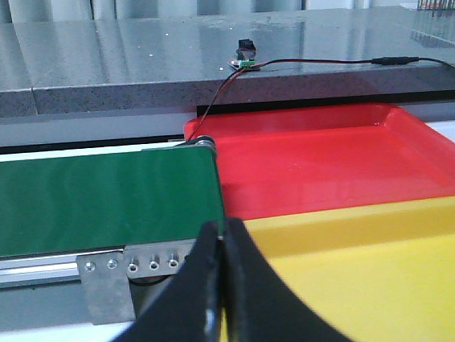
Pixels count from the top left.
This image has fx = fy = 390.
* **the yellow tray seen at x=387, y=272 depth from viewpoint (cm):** 34.5
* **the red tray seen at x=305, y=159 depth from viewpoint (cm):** 53.1
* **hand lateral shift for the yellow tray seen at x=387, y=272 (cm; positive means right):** 14.2
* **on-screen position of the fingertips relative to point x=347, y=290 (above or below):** above
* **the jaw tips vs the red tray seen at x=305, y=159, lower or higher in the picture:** lower
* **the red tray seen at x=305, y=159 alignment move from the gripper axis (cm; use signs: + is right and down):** [11.1, 13.6]
